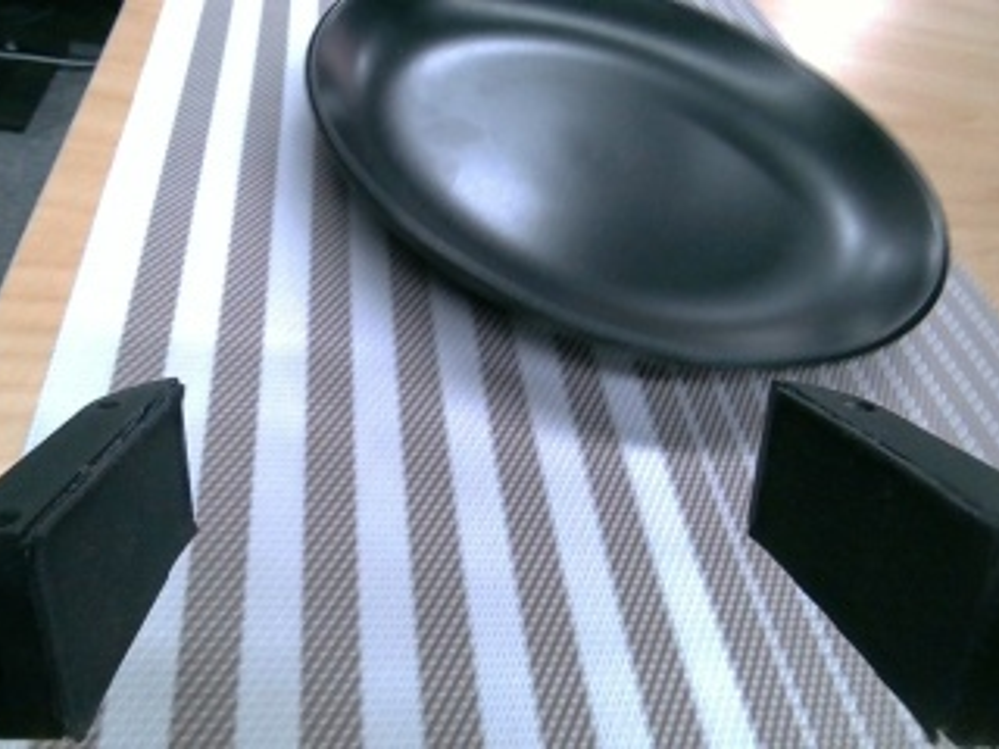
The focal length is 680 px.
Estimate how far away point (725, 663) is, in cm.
14.4
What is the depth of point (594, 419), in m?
0.18
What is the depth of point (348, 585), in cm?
14.0
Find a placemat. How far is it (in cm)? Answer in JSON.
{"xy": [472, 572], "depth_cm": 14.6}
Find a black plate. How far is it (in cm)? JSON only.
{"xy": [635, 176], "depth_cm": 24.4}
